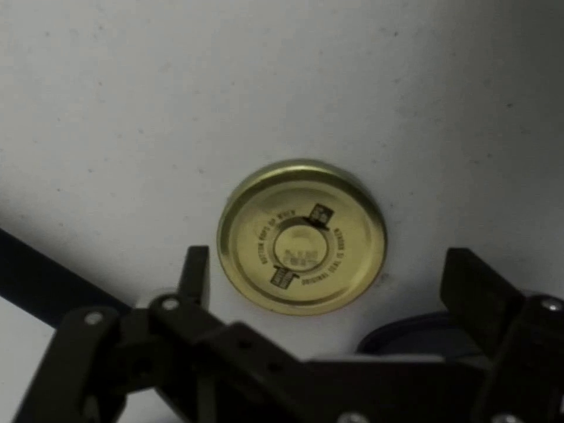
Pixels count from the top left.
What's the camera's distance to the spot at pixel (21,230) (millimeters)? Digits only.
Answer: 176
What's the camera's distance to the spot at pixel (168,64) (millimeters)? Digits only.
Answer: 150
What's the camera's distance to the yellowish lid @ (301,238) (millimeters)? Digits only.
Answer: 169
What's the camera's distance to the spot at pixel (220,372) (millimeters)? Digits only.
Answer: 89
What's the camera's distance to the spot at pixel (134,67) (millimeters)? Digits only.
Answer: 151
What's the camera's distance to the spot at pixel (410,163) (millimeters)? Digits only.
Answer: 164
